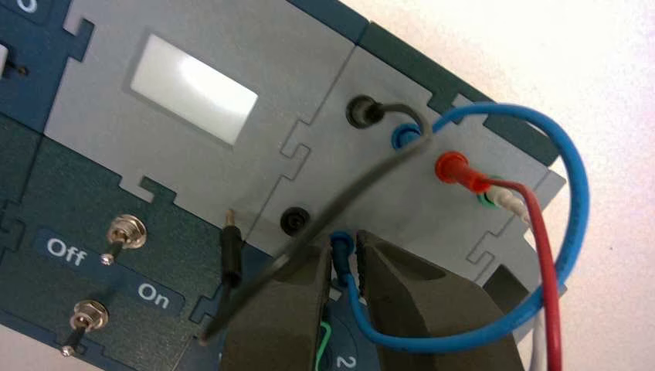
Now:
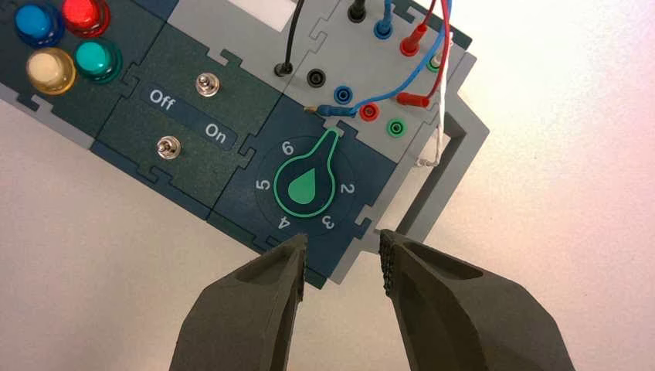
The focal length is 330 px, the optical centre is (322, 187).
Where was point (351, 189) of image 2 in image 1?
[352, 363]
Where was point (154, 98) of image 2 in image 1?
[55, 250]
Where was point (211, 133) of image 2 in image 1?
[147, 295]
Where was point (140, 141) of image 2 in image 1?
[47, 304]
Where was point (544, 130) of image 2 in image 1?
[638, 210]
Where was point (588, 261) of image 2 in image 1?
out of view
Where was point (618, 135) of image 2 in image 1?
out of view
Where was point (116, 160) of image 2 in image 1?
[22, 328]
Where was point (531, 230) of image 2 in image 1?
[589, 331]
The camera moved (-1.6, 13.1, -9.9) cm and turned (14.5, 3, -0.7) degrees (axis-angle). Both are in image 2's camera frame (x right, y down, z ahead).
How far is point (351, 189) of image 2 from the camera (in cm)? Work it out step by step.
Same point in image 1: (352, 363)
Lens distortion: small
Without the rotation = (352, 363) rotated by (-14.5, -3, 0.7) degrees = (336, 490)
Shift in y = 490 - 189 = 301 px
Pixels from centre = 490 - 187 = 303 px
Depth = (focal length * move down - pixels from centre * move ahead) / shift = (330 * 13.1 - 303 * (-9.9)) / 301 = (4323 - (-2999.7)) / 301 = 7322.7 / 301 = 24.3 cm
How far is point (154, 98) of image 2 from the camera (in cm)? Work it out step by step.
Same point in image 1: (55, 250)
Lens distortion: small
Without the rotation = (55, 250) rotated by (-14.5, -3, 0.7) degrees = (-2, 345)
Shift in y = 345 - 98 = 247 px
Pixels from centre = 345 - 187 = 158 px
Depth = (focal length * move down - pixels from centre * move ahead) / shift = (330 * 13.1 - 158 * (-9.9)) / 247 = (4323 - (-1564.2)) / 247 = 5887.2 / 247 = 23.8 cm
